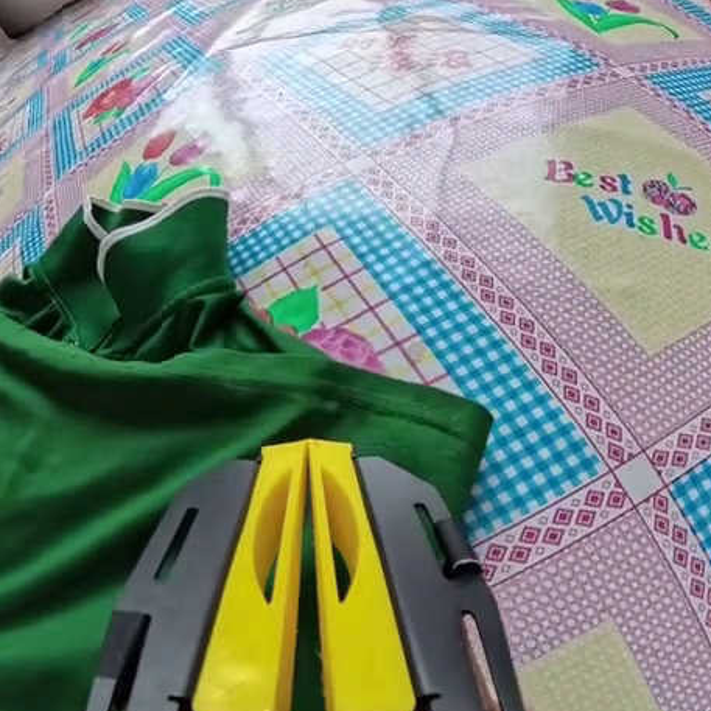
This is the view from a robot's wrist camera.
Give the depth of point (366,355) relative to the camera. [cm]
Depth: 23.1 centimetres.
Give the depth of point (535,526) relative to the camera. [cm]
Depth: 17.1 centimetres.
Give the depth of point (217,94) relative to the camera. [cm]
Depth: 40.8 centimetres.
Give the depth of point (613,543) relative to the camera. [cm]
Depth: 15.8 centimetres.
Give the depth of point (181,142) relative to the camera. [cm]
Depth: 37.9 centimetres.
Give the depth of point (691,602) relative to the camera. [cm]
Depth: 13.6 centimetres.
